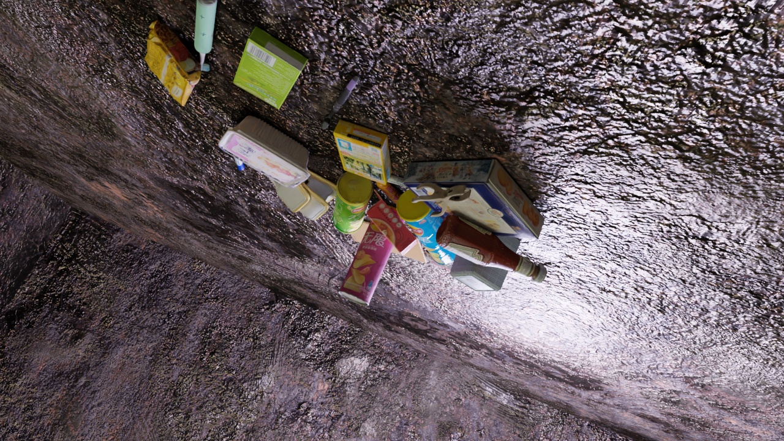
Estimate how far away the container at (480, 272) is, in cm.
109.4
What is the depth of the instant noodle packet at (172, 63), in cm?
92.6
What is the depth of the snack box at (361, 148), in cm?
97.7
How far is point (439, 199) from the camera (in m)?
0.888
